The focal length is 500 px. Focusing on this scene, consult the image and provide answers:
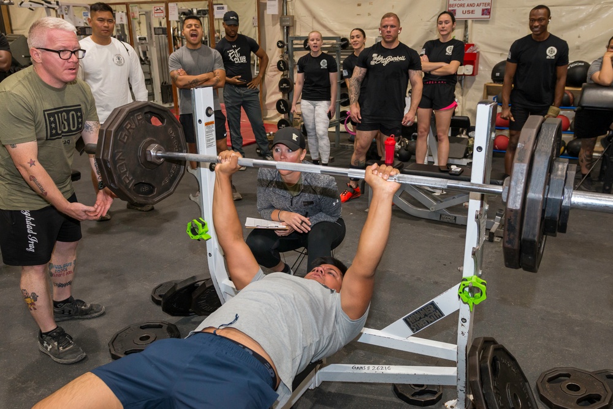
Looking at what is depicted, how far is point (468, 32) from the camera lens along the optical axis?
5.50 m

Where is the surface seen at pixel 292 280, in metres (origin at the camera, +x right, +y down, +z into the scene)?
(-0.04, 0.24, 1.55)

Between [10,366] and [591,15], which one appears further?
[591,15]

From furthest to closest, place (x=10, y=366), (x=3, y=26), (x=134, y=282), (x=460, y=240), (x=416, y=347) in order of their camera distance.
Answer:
(x=3, y=26)
(x=460, y=240)
(x=134, y=282)
(x=10, y=366)
(x=416, y=347)

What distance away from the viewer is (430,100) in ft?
13.3

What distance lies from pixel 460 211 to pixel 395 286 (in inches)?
55.4

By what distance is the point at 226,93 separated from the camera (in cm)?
462

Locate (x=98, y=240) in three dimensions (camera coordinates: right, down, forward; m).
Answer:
(-1.36, 0.24, 3.26)

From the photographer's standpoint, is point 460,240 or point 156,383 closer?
point 156,383

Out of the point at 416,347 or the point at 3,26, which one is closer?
the point at 416,347

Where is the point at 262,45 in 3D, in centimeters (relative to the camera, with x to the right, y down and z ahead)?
(-62, -224, 700)

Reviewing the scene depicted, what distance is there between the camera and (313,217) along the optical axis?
2.31 metres

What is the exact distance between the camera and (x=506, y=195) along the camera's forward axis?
4.06 feet

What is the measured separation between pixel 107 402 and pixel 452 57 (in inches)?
145

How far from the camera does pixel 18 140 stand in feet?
5.73

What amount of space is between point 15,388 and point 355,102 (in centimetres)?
297

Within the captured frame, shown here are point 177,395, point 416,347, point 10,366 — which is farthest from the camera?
point 10,366

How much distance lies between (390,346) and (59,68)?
1553 millimetres

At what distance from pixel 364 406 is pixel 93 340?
1236 millimetres

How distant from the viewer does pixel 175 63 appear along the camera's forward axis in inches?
149

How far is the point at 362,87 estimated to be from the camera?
3.96m

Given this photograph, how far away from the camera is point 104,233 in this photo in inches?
133

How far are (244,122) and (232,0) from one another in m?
1.68
